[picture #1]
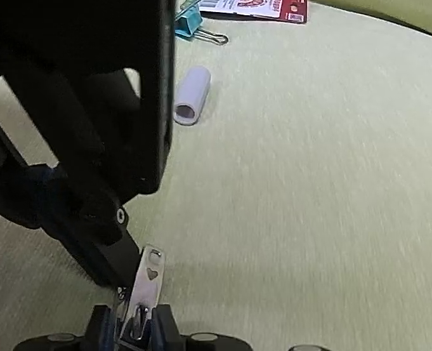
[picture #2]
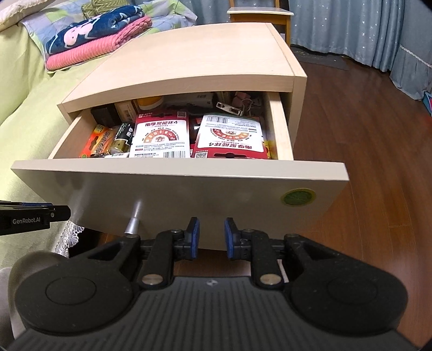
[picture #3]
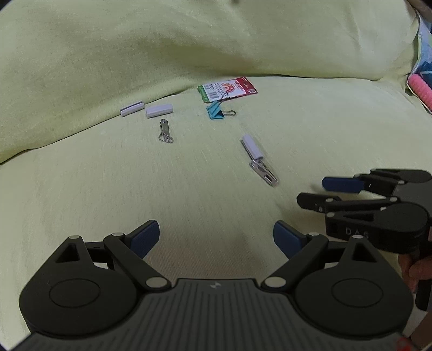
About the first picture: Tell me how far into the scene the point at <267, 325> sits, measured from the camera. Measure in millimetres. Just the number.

177

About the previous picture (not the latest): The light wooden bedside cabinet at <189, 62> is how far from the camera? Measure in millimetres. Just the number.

274

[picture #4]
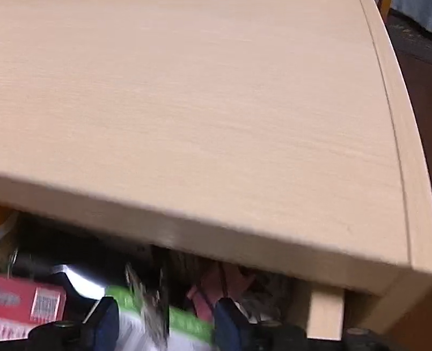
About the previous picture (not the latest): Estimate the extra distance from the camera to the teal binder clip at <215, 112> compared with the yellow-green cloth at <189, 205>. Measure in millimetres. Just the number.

100

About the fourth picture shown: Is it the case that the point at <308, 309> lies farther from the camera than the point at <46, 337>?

Yes

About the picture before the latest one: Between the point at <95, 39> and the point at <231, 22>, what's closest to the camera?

point at <95, 39>

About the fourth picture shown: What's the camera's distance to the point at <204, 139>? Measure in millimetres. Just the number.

184

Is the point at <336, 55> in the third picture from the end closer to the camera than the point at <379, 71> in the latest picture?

No

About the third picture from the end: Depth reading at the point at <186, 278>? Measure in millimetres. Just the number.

59

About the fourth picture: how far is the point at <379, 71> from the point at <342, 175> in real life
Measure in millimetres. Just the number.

110

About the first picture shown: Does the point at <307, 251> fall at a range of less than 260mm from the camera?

Yes

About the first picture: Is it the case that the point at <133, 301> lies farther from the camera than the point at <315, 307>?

No

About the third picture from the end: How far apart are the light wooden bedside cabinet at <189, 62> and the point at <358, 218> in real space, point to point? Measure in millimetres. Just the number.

698

